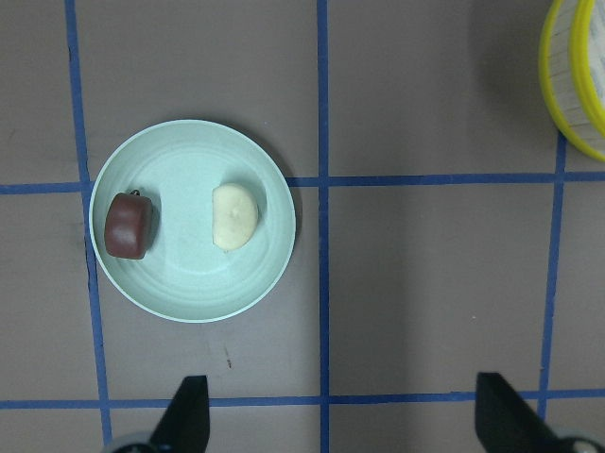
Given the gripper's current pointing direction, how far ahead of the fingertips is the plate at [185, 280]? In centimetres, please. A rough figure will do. Roughly 30 centimetres.
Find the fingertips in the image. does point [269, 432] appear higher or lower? Lower.
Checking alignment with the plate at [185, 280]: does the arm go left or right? Left.
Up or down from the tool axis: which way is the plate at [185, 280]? Down.
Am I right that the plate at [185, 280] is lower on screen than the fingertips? No.
